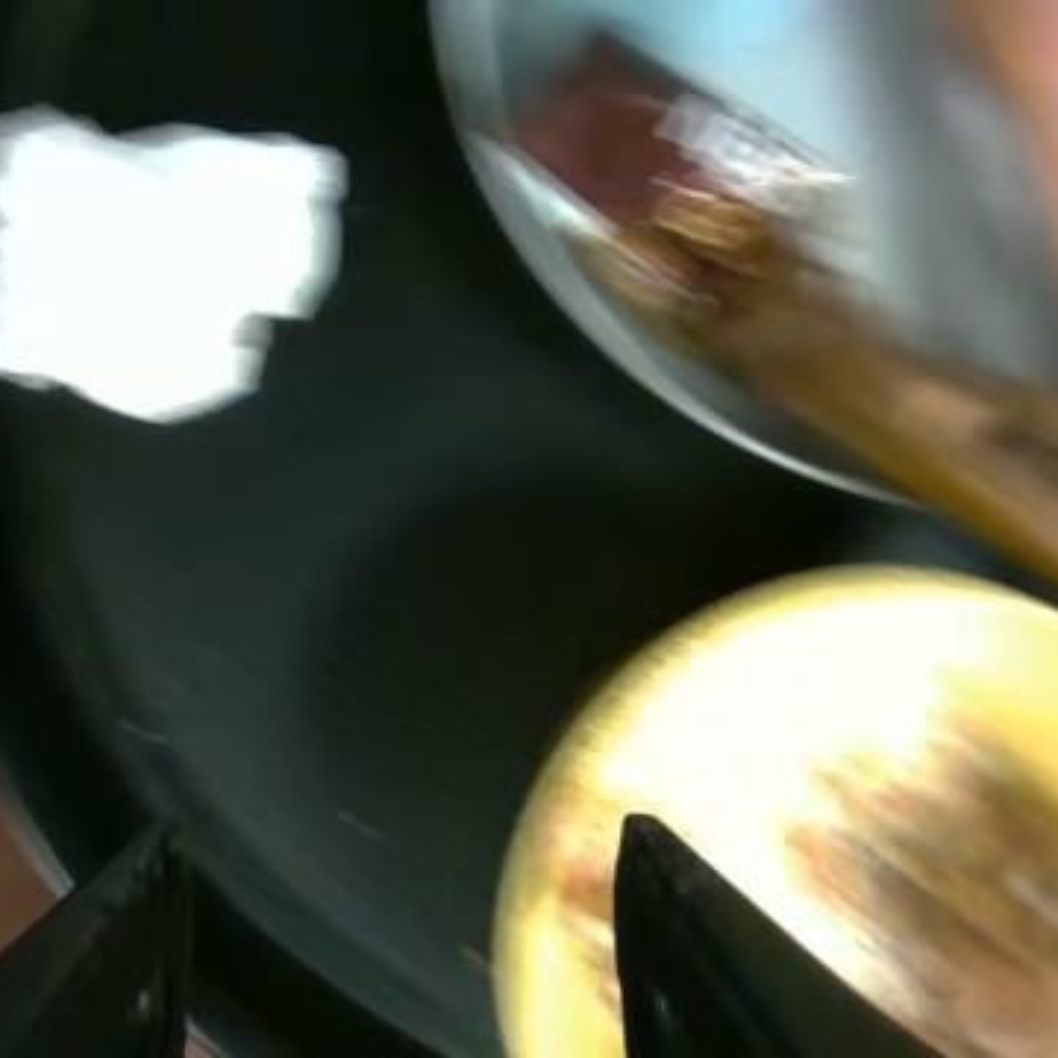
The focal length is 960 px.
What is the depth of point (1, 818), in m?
0.193
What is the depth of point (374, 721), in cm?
19.1
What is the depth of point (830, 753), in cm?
18.0
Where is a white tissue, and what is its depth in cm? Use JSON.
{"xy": [151, 236], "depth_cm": 18.6}
